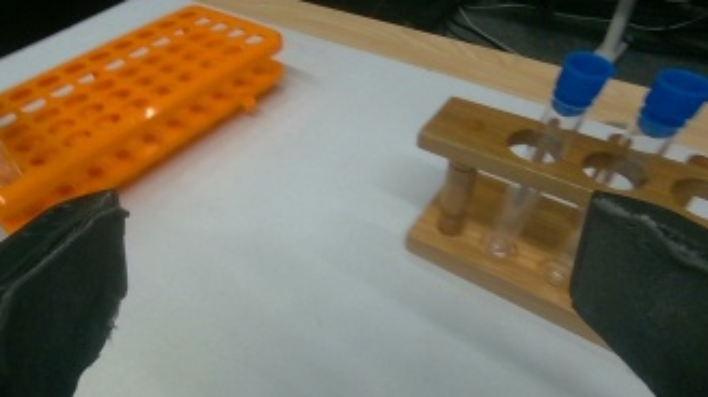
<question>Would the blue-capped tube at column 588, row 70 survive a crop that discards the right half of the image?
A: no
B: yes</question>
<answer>A</answer>
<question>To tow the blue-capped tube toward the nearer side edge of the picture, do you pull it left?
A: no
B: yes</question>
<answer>A</answer>
